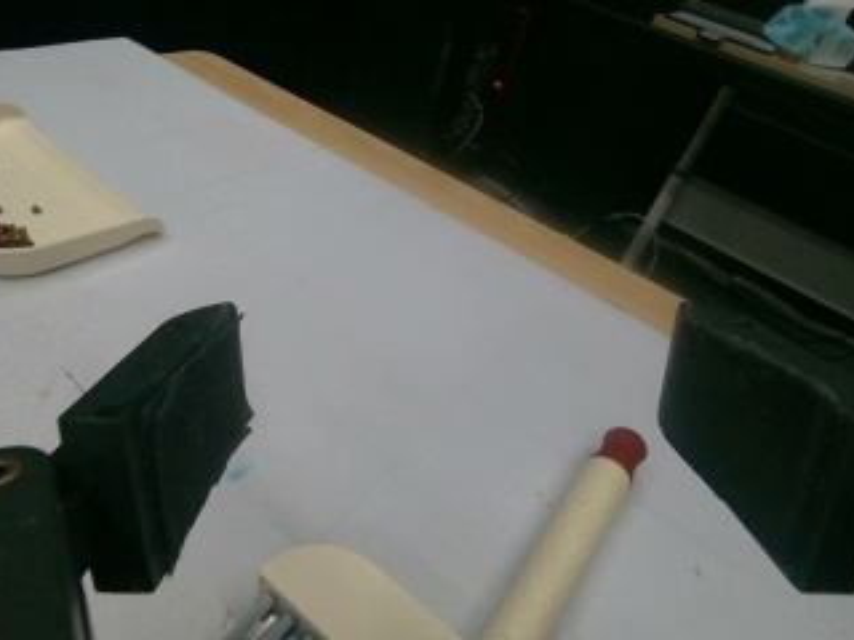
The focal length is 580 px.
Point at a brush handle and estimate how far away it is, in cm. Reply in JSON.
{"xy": [601, 481], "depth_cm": 25.8}
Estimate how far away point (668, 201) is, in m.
1.537
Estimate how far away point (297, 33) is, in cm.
157.3
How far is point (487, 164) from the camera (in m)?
2.106
